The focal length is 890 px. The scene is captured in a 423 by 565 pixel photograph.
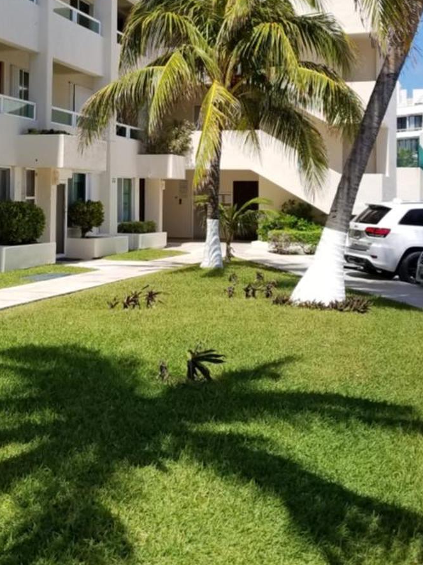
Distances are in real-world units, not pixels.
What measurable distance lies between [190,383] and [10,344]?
2.73 metres

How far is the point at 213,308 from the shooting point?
13.8m

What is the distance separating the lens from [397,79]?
14.0 meters

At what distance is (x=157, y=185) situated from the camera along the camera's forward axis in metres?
32.2

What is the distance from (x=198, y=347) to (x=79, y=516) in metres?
4.97

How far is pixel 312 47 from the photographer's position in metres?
17.9

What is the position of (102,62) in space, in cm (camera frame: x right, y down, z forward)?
(-332, -674, 2678)

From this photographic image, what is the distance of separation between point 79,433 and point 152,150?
2418 cm

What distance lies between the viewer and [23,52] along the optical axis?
22842 millimetres

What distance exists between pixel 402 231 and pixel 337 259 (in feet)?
22.1

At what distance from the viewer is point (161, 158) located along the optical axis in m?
29.7

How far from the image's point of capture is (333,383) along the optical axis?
9.01 metres

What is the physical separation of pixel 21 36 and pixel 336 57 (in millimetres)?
7923

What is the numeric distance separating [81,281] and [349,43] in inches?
312

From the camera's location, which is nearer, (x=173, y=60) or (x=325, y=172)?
(x=173, y=60)

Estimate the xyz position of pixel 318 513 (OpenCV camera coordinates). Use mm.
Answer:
(613, 1337, 5578)

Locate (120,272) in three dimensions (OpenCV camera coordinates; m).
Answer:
(-2.08, -0.24, 20.45)

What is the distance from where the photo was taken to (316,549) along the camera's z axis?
5081 mm

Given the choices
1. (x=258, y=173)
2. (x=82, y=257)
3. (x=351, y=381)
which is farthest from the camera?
(x=258, y=173)

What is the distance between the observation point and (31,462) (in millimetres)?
6159

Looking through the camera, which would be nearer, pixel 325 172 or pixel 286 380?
pixel 286 380

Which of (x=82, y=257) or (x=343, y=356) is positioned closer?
(x=343, y=356)

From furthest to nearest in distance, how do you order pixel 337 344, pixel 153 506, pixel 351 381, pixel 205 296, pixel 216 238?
pixel 216 238 > pixel 205 296 > pixel 337 344 > pixel 351 381 > pixel 153 506
